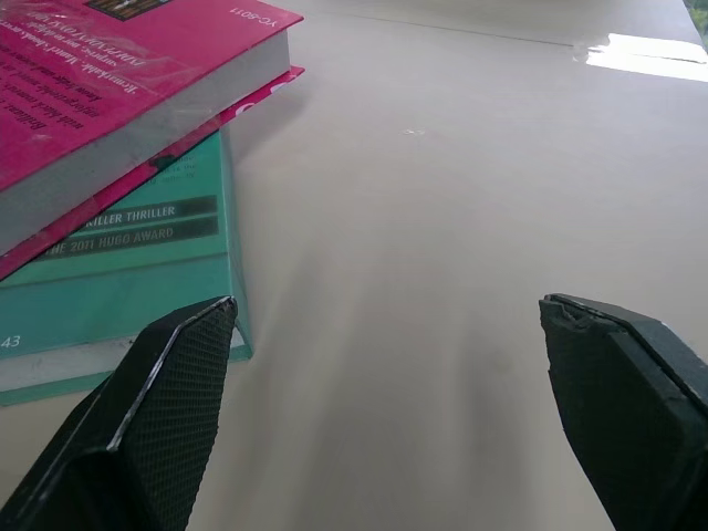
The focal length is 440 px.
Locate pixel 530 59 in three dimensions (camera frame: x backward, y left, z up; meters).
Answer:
(-0.319, -0.135, 0.151)

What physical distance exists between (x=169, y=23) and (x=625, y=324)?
24.4cm

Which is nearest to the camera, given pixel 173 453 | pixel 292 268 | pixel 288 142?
pixel 173 453

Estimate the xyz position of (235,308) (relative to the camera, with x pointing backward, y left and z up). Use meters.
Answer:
(-0.106, 0.027, -0.011)

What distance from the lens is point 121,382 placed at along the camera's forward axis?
0.064 meters

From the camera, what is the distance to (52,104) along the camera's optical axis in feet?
0.575

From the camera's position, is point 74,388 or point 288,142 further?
point 288,142

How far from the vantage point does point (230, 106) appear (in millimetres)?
218

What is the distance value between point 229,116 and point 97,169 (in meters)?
0.072

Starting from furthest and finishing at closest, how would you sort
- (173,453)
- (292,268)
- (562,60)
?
(562,60) > (292,268) > (173,453)

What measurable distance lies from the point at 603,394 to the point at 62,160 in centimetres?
18.0

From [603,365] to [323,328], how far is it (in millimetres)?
106

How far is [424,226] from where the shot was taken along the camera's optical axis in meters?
0.202

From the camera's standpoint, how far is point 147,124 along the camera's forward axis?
0.180 m

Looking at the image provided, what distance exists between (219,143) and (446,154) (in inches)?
4.71

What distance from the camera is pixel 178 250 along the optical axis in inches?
6.41

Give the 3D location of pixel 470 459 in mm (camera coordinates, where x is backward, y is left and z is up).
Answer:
(-127, -36, -57)

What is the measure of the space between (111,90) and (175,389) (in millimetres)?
164

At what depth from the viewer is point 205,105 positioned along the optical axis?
0.666 ft

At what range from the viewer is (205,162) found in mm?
197

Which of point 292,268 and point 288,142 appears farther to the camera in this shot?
point 288,142

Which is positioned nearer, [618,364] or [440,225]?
[618,364]

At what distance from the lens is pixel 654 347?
6.7 centimetres
